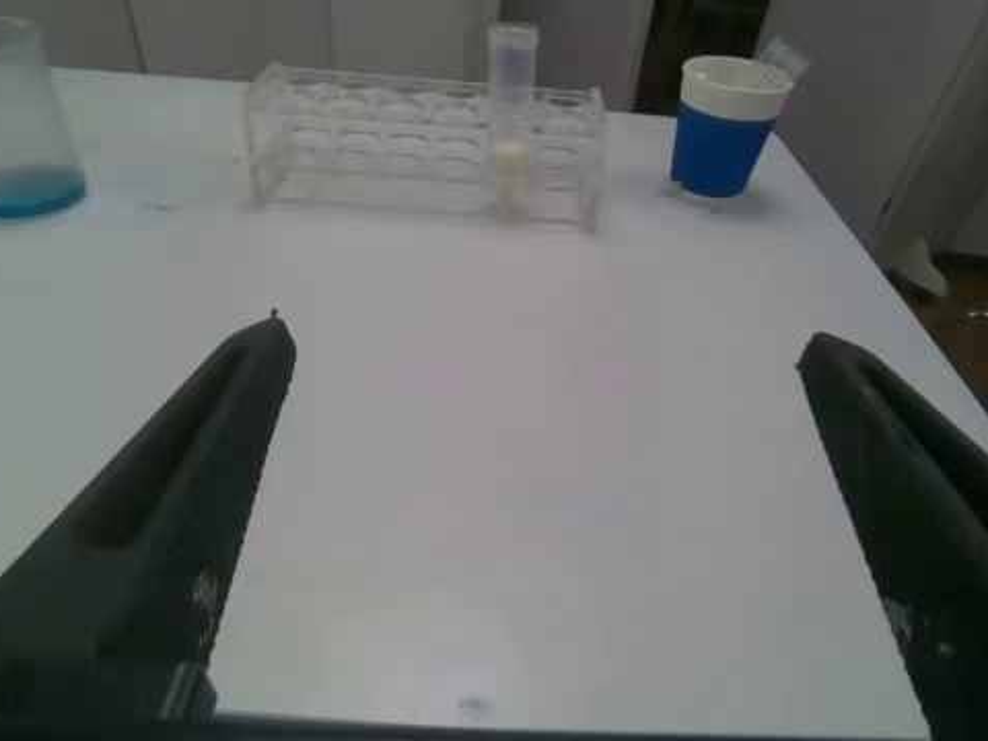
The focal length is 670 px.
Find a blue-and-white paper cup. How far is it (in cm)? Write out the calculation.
Pixel: (735, 89)
Edges: (723, 197), (741, 58)
Span in the image = √((741 - 723)² + (197 - 58)²) = 140 px
Actual span ≈ 10.1 cm
Distance = focal length × actual span / span in the image = 670 × 10.1 / 140 = 48.3 cm
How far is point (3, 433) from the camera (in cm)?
29.6
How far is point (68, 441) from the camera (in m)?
0.30
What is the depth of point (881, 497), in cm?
9.0
